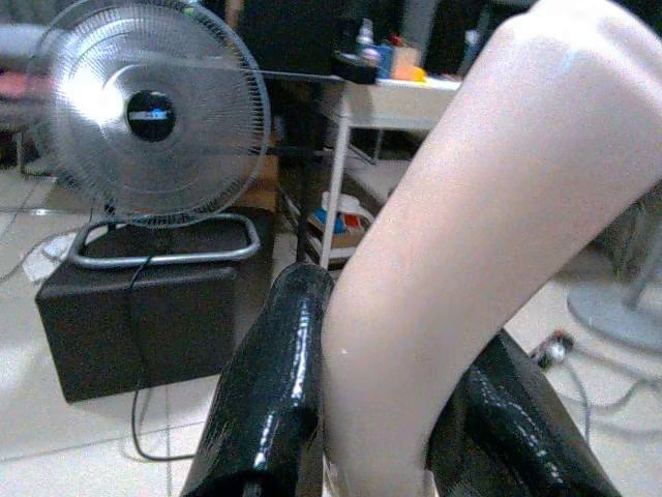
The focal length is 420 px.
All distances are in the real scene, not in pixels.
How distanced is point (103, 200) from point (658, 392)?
1.425 metres

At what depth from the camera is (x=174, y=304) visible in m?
0.862

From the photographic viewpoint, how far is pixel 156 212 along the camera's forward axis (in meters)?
0.850

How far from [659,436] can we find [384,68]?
1.139 m

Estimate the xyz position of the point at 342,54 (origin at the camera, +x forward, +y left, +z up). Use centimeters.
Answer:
(109.2, -3.3, 49.0)

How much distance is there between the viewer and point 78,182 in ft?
2.638

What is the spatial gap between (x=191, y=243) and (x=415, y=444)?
89.7 centimetres

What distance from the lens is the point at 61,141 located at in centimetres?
77.2

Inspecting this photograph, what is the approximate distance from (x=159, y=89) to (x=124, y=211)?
0.247 meters

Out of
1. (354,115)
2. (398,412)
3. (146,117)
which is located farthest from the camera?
(354,115)

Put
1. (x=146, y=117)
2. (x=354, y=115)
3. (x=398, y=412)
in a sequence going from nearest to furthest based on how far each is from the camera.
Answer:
(x=398, y=412) → (x=146, y=117) → (x=354, y=115)

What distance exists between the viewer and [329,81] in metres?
1.081

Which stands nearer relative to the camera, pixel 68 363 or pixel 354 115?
pixel 68 363

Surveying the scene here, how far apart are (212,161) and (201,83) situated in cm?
14.6

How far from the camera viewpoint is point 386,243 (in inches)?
2.42

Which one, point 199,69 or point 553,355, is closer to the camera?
point 199,69

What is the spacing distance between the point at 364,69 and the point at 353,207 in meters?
0.550

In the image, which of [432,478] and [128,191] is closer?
[432,478]

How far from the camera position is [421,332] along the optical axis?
0.193 feet

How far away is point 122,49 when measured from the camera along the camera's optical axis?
2.490 ft

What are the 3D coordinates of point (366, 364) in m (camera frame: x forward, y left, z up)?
(0.062, -0.005, -0.018)

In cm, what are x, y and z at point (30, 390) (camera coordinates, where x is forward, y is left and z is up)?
(90.6, 65.1, -32.3)

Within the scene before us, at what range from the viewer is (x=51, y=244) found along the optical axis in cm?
128.5
